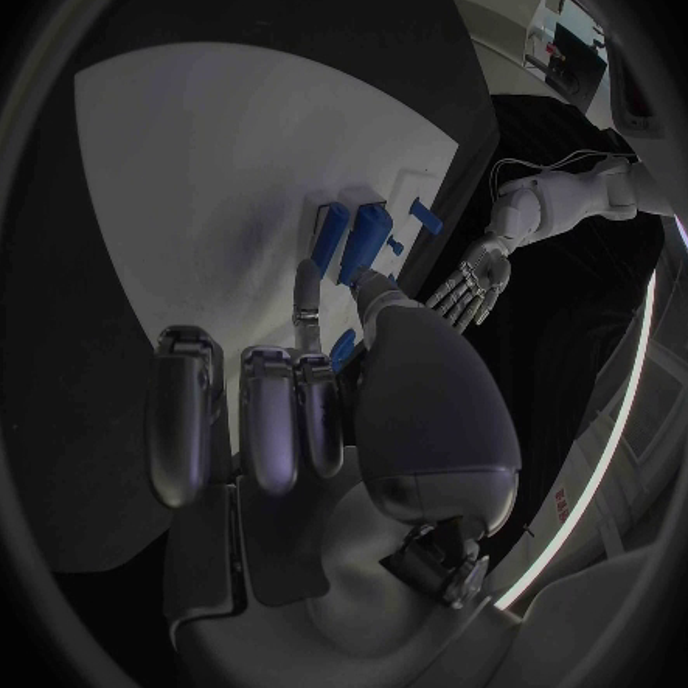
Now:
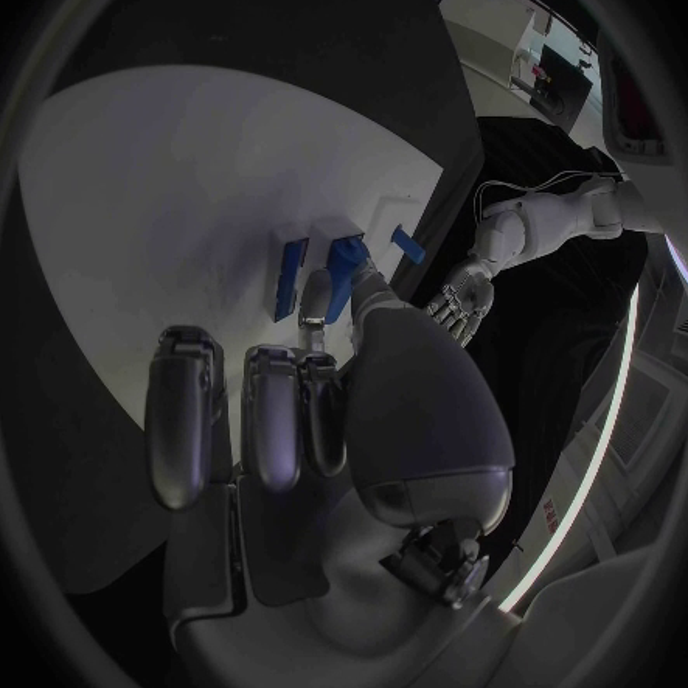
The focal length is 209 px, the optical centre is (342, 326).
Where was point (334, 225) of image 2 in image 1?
[360, 193]
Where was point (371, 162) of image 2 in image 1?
[392, 136]
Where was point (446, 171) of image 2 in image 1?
[462, 147]
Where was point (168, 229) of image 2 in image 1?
[216, 188]
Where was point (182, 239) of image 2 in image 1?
[227, 199]
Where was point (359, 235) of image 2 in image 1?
[382, 202]
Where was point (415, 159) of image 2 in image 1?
[432, 134]
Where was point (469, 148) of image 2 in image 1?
[484, 124]
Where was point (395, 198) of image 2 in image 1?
[413, 171]
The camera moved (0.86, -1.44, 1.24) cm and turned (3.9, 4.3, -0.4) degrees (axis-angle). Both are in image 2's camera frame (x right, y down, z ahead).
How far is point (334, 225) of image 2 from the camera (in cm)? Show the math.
In image 1: (360, 193)
Lens distortion: too large to triangulate
Estimated depth ≈ 14.6 cm
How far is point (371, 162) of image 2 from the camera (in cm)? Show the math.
In image 1: (392, 136)
Lens distortion: too large to triangulate
Estimated depth ≈ 14.6 cm
